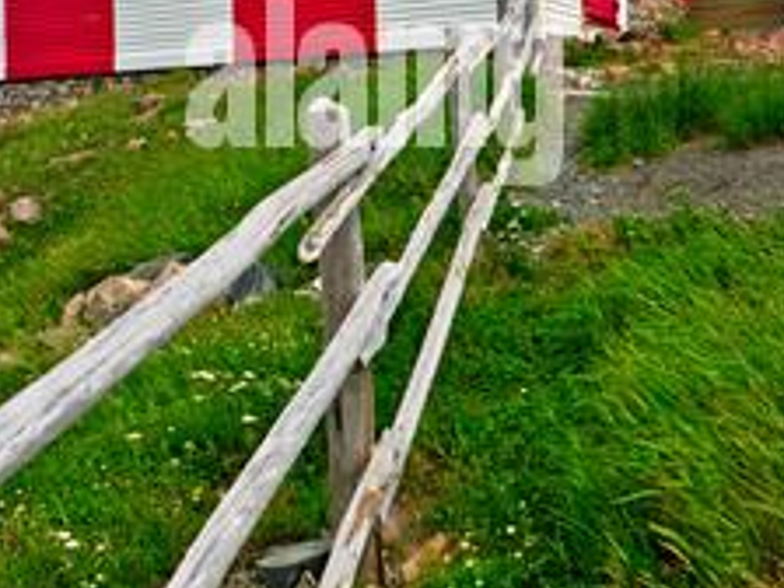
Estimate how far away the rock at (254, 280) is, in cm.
690.6
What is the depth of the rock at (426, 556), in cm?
378.0
